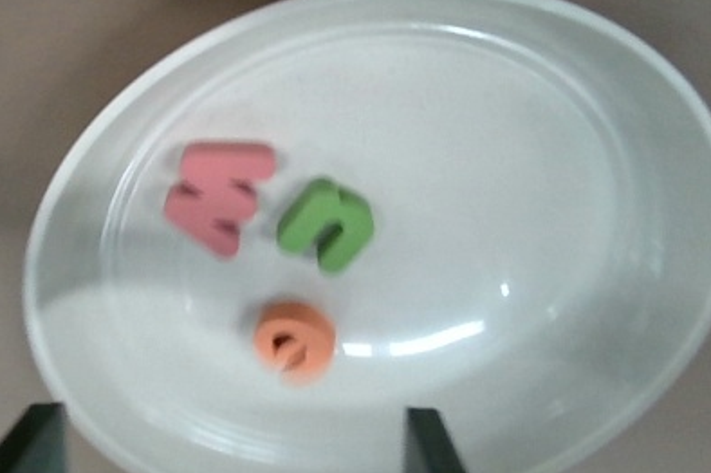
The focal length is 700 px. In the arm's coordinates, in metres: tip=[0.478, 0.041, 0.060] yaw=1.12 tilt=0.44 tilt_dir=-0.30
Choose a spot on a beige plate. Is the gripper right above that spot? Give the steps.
Beige plate: at (571, 179)
Going straight down, the gripper lands at: (234, 272)
Offset right in the image ~ 0.100 m
Offset up in the image ~ 0.030 m
Image right, in the arm's axes = (cos(yaw), sin(yaw)) = (cos(1.12), sin(1.12)) = (0.436, 0.900)
Image up, in the arm's axes = (-sin(yaw), cos(yaw)) = (-0.900, 0.436)
Move = offset right * image right + offset up * image up = 0.100 * (0.436, 0.900) + 0.030 * (-0.900, 0.436) = (0.017, 0.103) m
Target = tip + move = (0.478, 0.041) + (0.017, 0.103) = (0.495, 0.144) m
Length of the move = sqrt(0.017**2 + 0.103**2) = 0.104 m
Lined up (within 0.02 m)? 0.104 >= 0.02, so no
